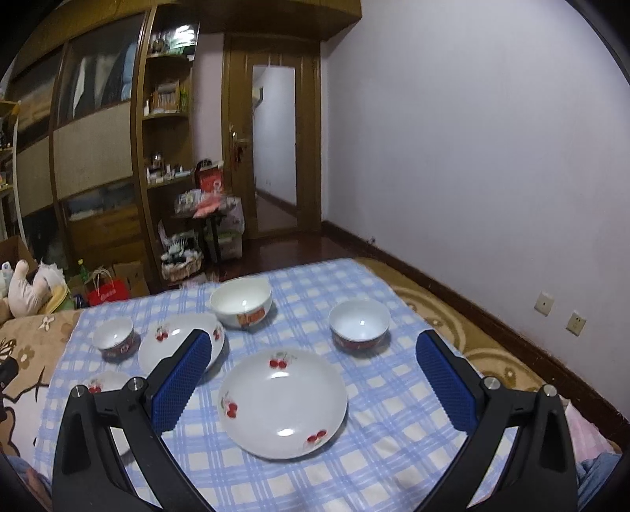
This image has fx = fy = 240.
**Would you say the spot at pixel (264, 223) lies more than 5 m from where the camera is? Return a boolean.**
false

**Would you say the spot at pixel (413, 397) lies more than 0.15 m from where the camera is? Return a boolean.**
true

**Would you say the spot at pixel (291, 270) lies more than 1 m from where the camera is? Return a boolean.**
false

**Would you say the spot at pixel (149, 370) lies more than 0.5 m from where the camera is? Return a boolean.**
false

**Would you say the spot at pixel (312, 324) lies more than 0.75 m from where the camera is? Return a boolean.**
false

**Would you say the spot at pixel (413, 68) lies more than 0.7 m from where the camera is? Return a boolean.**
true

